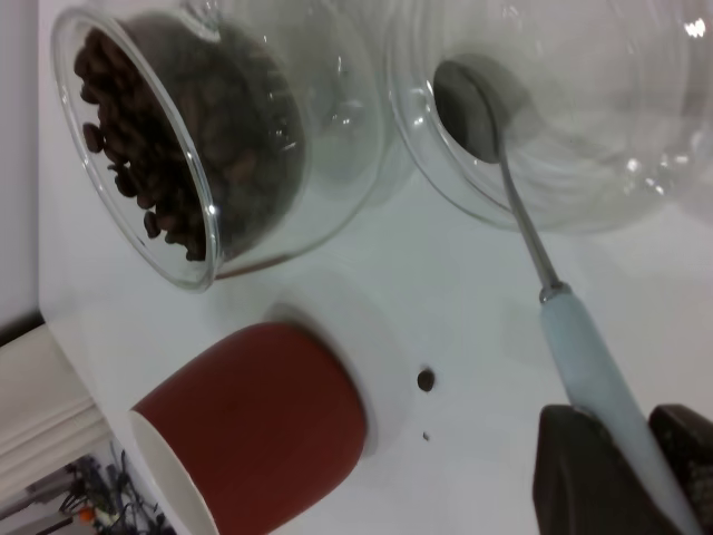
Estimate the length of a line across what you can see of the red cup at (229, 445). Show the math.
True span ≈ 10.9 cm
Endpoints: (161, 489), (345, 374)
Span in pixels = √((345 - 161)² + (489 - 374)²) = 217 px
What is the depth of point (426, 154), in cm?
21.5
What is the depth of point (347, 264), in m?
0.28
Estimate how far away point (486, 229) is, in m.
0.21
